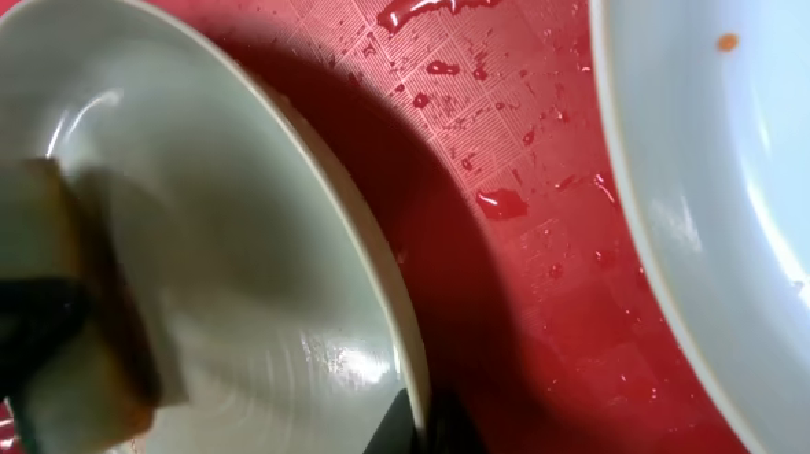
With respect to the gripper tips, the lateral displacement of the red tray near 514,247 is 1.7 centimetres right.
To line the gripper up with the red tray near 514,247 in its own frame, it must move 3.5 centimetres up.
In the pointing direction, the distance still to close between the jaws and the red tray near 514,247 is 0.6 centimetres.
